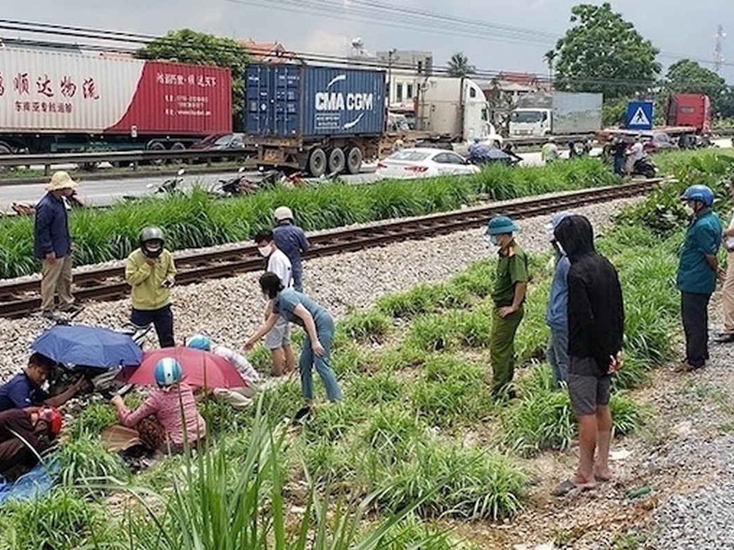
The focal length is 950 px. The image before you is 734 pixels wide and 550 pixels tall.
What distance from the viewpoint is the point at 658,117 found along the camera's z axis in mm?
70219

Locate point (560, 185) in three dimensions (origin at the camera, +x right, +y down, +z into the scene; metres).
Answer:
(5.35, -2.47, 26.32)

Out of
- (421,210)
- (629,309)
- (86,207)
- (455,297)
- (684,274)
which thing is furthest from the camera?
(421,210)

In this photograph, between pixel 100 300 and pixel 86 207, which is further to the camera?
pixel 86 207

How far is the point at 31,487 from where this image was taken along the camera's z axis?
21.1 ft

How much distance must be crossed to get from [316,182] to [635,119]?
25.8 m

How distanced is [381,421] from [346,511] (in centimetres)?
350

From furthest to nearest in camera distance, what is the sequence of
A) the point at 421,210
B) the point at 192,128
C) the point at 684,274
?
the point at 192,128
the point at 421,210
the point at 684,274

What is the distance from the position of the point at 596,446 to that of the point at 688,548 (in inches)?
61.6

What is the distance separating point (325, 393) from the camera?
856 cm

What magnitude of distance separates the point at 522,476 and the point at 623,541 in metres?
1.35

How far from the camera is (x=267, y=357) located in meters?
10.1

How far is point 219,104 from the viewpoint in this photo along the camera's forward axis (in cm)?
3866

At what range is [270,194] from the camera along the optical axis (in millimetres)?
18346

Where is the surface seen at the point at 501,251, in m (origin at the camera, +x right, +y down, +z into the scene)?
(1.12, -0.20, 7.96)

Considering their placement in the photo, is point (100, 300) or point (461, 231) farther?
point (461, 231)

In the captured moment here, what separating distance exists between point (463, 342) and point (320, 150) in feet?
66.3

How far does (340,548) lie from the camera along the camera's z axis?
3233 millimetres

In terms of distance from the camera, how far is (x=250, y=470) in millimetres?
3243

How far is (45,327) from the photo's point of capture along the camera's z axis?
10.5 metres

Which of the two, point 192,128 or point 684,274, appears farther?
point 192,128

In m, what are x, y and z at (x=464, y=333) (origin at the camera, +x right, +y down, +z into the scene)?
(1.13, 0.68, 10.97)

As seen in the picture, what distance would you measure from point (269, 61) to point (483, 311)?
21.1m
